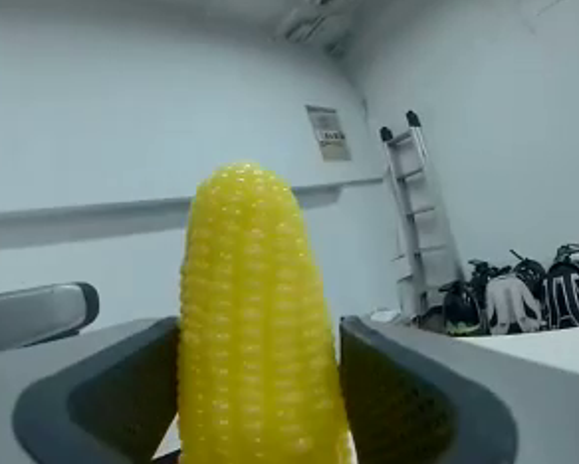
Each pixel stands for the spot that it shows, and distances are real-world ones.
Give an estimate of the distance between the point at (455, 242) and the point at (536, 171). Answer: 0.94 m
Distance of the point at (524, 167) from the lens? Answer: 2.09 m
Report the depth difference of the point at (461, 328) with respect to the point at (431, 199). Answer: -0.58 m
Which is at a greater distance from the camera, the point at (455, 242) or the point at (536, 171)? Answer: The point at (455, 242)
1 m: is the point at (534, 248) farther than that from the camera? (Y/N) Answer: Y
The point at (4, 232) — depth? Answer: 1.11 m
